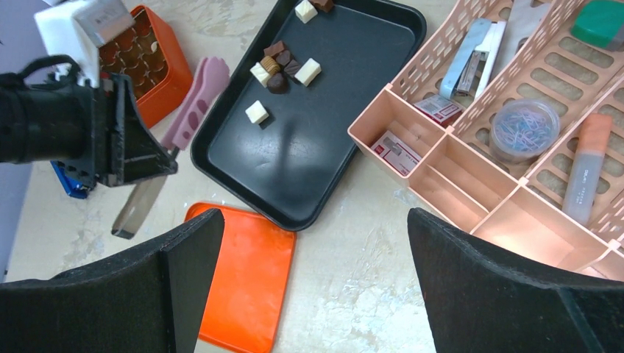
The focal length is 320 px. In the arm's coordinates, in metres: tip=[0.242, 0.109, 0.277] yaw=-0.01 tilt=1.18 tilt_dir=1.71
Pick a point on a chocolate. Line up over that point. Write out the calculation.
Chocolate: pixel (278, 82)
Spot straight below the gripper: (391, 245)
Gap right in the image: about -0.147 m
Gap up in the image: about 0.242 m
Image right, in the arm's axes = (cos(yaw), sin(yaw)) = (cos(-0.01), sin(-0.01)) = (1.000, -0.010)
Image up, in the arm's axes = (-sin(yaw), cos(yaw)) = (0.010, 1.000)
Move = gap right * image right + gap up * image up = -0.147 * (1.000, -0.010) + 0.242 * (0.010, 1.000) = (-0.145, 0.243) m
Target = tip + move = (0.242, 0.109) + (-0.145, 0.243) = (0.097, 0.352) m
Distance to move = sqrt((-0.145)^2 + 0.243^2) = 0.283 m
Lined up already (within 0.02 m)? 0.283 >= 0.02, so no
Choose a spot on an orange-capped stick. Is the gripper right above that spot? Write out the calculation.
Orange-capped stick: pixel (594, 132)
Spot straight below the gripper: (391, 245)
Gap right in the image: about 0.219 m
Gap up in the image: about 0.108 m
Image right, in the arm's axes = (cos(yaw), sin(yaw)) = (cos(-0.01), sin(-0.01)) = (1.000, -0.010)
Image up, in the arm's axes = (-sin(yaw), cos(yaw)) = (0.010, 1.000)
Move = gap right * image right + gap up * image up = 0.219 * (1.000, -0.010) + 0.108 * (0.010, 1.000) = (0.220, 0.106) m
Target = tip + move = (0.242, 0.109) + (0.220, 0.106) = (0.462, 0.215) m
Distance to move = sqrt(0.220^2 + 0.106^2) = 0.244 m
Lined up (within 0.02 m)? 0.244 >= 0.02, so no
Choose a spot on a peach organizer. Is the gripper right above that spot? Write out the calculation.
Peach organizer: pixel (581, 250)
Spot straight below the gripper: (391, 245)
Gap right in the image: about 0.182 m
Gap up in the image: about -0.011 m
Image right, in the arm's axes = (cos(yaw), sin(yaw)) = (cos(-0.01), sin(-0.01)) = (1.000, -0.010)
Image up, in the arm's axes = (-sin(yaw), cos(yaw)) = (0.010, 1.000)
Move = gap right * image right + gap up * image up = 0.182 * (1.000, -0.010) + (-0.011) * (0.010, 1.000) = (0.182, -0.013) m
Target = tip + move = (0.242, 0.109) + (0.182, -0.013) = (0.424, 0.096) m
Distance to move = sqrt(0.182^2 + (-0.013)^2) = 0.182 m
Lined up (within 0.02 m)? 0.182 >= 0.02, so no
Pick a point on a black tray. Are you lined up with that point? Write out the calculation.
Black tray: pixel (278, 161)
Spot straight below the gripper: (391, 245)
Gap right in the image: about -0.154 m
Gap up in the image: about 0.125 m
Image right, in the arm's axes = (cos(yaw), sin(yaw)) = (cos(-0.01), sin(-0.01)) = (1.000, -0.010)
Image up, in the arm's axes = (-sin(yaw), cos(yaw)) = (0.010, 1.000)
Move = gap right * image right + gap up * image up = -0.154 * (1.000, -0.010) + 0.125 * (0.010, 1.000) = (-0.153, 0.127) m
Target = tip + move = (0.242, 0.109) + (-0.153, 0.127) = (0.089, 0.236) m
Distance to move = sqrt((-0.153)^2 + 0.127^2) = 0.199 m
Lined up (within 0.02 m)? 0.199 >= 0.02, so no
